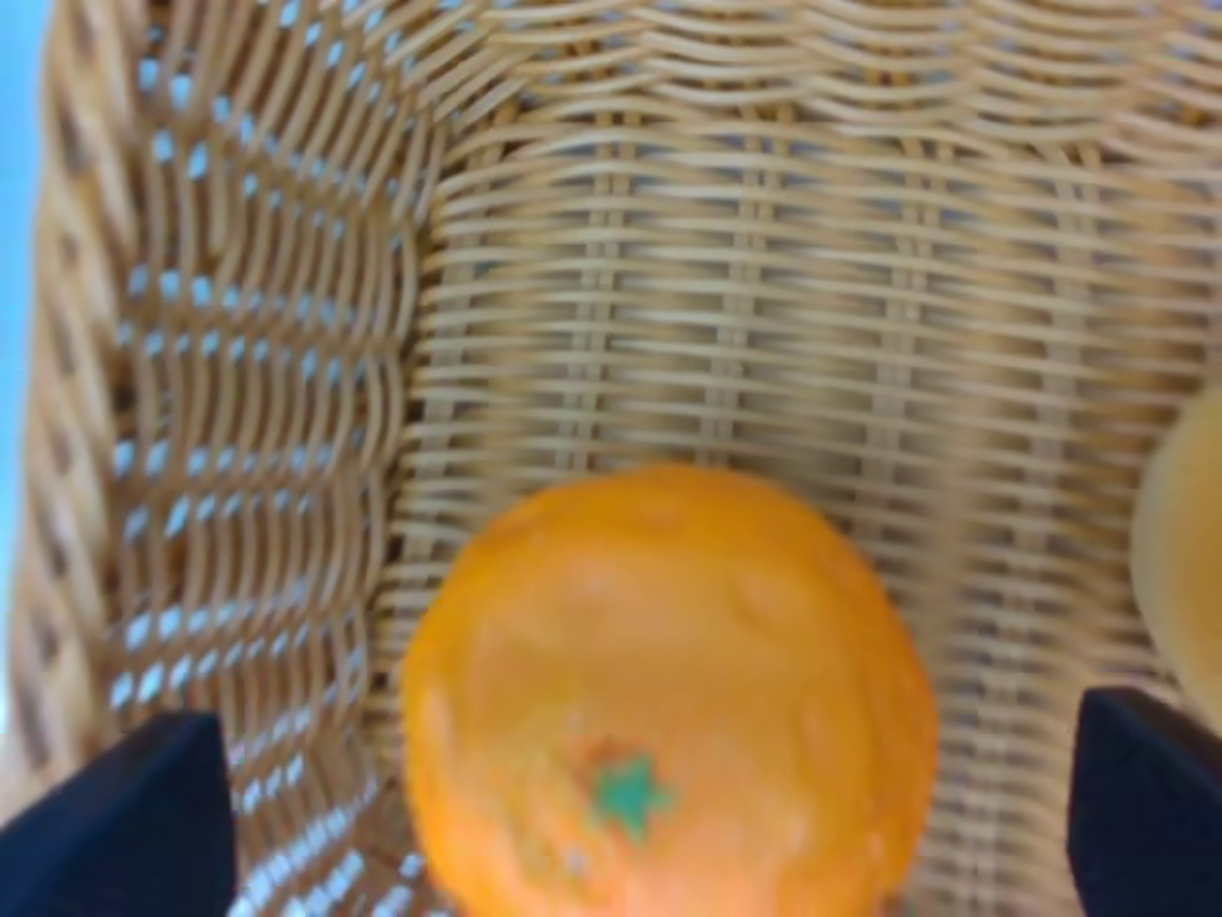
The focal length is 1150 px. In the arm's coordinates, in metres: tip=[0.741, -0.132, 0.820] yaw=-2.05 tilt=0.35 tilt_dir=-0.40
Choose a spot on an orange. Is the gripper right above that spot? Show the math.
Orange: at (669, 698)
Where the gripper would land: (652, 723)
Error right in the picture ≈ 0.002 m
Error up in the picture ≈ 0.002 m
Picture right, in the arm's axes = (cos(yaw), sin(yaw)) = (cos(-2.05), sin(-2.05)) = (-0.461, -0.887)
Picture up, in the arm's axes = (-sin(yaw), cos(yaw)) = (0.887, -0.461)
Move = error right × picture right + error up × picture up = 0.002 × (-0.461, -0.887) + 0.002 × (0.887, -0.461) = (0.001, -0.003) m
Goal = tip + move = (0.741, -0.132) + (0.001, -0.003) = (0.742, -0.135) m
Distance to move = √(0.001² + (-0.003)²) = 0.003 m
Lined up (within 0.02 m)? 0.003 < 0.02, so yes
